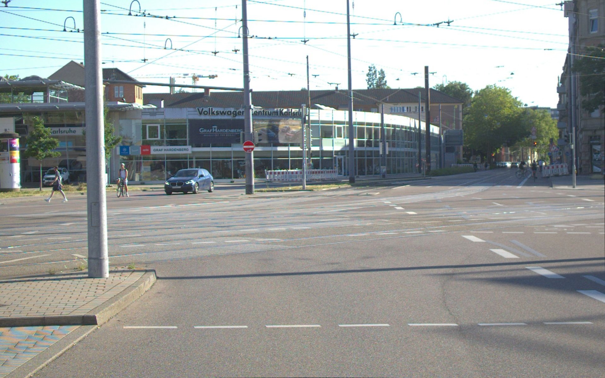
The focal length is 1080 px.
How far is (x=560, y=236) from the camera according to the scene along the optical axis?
74.8ft

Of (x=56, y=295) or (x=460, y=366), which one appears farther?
(x=56, y=295)

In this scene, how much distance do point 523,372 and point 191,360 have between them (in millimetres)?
2617

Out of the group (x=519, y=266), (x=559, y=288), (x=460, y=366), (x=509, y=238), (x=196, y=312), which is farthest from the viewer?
(x=509, y=238)

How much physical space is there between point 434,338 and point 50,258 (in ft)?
32.8

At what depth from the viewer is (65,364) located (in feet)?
27.5

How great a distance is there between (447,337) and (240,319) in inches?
87.3

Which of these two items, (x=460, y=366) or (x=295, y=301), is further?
(x=295, y=301)

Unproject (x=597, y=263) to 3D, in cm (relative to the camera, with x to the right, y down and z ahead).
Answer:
(481, 126, 1750)

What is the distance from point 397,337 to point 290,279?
5.10 metres

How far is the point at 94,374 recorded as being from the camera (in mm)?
8047

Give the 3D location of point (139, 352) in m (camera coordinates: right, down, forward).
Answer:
(-1.34, 1.38, 8.94)

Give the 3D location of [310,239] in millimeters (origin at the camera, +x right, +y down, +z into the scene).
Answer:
(210, 1107, 22280)

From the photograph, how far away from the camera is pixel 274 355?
892 centimetres

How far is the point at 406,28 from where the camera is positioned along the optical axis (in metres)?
32.4

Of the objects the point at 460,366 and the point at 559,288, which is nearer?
the point at 460,366

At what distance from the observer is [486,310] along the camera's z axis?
12094 mm

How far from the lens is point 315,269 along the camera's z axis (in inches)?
645

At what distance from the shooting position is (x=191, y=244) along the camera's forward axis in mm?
20864

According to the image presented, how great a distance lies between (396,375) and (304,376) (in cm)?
71

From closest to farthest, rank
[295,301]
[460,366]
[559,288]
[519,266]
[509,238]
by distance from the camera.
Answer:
[460,366] → [295,301] → [559,288] → [519,266] → [509,238]

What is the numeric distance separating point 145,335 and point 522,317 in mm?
4118

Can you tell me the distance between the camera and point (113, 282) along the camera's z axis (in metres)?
13.3
